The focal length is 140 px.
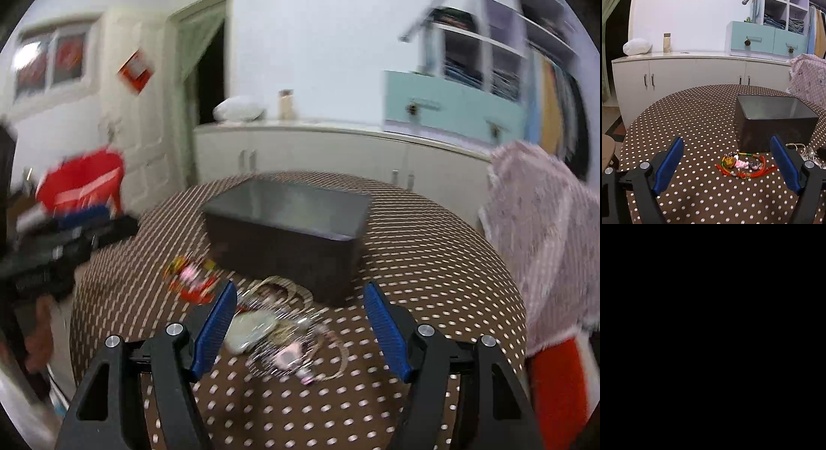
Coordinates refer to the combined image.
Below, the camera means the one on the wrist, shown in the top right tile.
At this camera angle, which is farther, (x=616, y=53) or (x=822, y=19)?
(x=616, y=53)

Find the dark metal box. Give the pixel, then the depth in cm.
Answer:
(774, 124), 18.8 cm

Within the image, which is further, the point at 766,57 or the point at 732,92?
the point at 766,57

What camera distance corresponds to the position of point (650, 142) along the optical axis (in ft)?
0.742

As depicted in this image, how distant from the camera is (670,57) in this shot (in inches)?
36.51

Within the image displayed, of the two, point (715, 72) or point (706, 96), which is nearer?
point (706, 96)

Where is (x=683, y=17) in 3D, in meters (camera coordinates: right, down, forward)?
(-0.347, -0.969, 1.160)

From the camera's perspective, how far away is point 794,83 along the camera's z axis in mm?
995

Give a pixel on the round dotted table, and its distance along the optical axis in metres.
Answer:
(690, 117), 0.311 metres

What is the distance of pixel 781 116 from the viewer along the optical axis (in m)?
0.190

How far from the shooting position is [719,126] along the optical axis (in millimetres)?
284

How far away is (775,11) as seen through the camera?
102.6 cm

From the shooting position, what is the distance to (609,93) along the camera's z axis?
73.93 inches

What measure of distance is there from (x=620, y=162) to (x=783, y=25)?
134.1cm

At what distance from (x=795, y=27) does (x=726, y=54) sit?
734 millimetres

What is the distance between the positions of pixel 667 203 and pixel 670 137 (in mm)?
129

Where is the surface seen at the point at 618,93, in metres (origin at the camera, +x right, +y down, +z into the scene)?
(-0.884, -0.150, 1.029)

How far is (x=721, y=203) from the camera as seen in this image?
138mm

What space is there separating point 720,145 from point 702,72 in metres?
0.841
